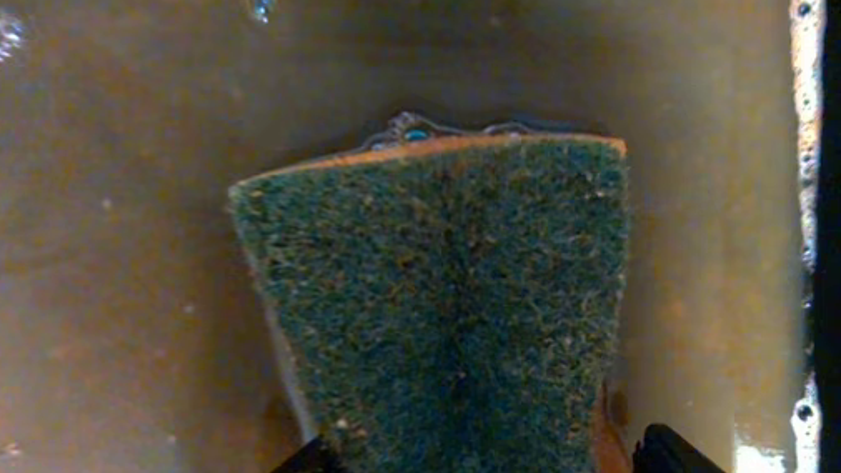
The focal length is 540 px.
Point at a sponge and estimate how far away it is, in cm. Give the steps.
Position in the image: (437, 245)
Edges: (290, 346), (615, 346)
Size in pixels = 615 - 290 = 325 px
Physical size: about 4.7 cm
Depth = focal length * physical size / size in pixels = 540 * 4.7 / 325 = 7.8 cm
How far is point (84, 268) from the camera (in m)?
0.087
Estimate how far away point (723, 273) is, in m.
0.104
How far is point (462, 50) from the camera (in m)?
0.093
